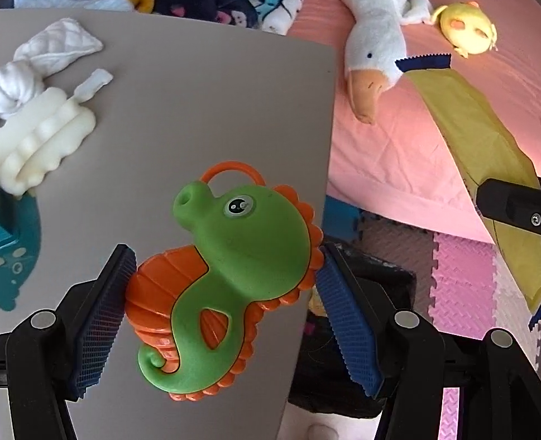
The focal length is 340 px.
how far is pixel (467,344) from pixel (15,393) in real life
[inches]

4.2

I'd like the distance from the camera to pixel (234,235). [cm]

9.9

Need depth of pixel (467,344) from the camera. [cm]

7.9

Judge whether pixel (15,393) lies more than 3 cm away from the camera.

Yes

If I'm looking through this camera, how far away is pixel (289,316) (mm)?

196

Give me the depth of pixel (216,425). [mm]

163

